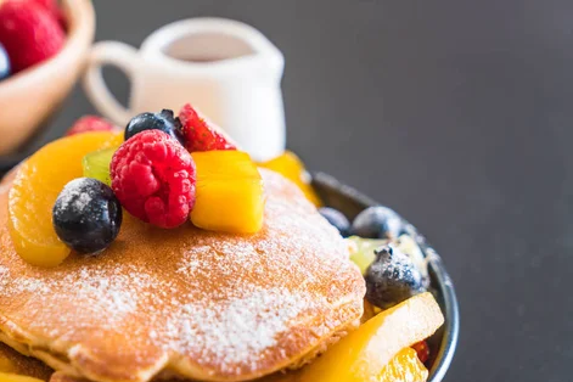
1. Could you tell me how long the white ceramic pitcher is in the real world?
Somewhere around 0.07 m.
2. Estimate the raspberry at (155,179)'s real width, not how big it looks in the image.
Probably around 0.02 m.
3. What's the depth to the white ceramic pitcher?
It's roughly 0.42 m from the lens.
